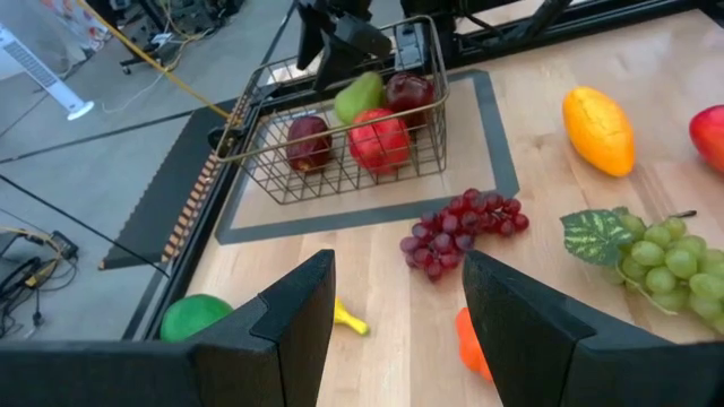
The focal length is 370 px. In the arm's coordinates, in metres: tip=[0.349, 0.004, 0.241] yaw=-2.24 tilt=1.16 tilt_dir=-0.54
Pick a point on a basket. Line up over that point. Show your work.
Basket: at (338, 170)
Spot straight below the gripper: below the image
Gap right in the image ≈ -0.119 m
Gap up in the image ≈ 0.356 m
Image right, in the arm's axes = (cos(yaw), sin(yaw)) = (cos(-2.24), sin(-2.24)) = (-0.620, -0.784)
Image up, in the arm's axes = (-sin(yaw), cos(yaw)) = (0.784, -0.620)
Move = gap right * image right + gap up * image up = -0.119 * (-0.620, -0.784) + 0.356 * (0.784, -0.620) = (0.353, -0.127) m
Target = tip + move = (0.349, 0.004) + (0.353, -0.127) = (0.702, -0.123) m
Distance to move = sqrt(0.353^2 + (-0.127)^2) = 0.375 m
Already lined up (within 0.02 m)? 0.375 >= 0.02, so no
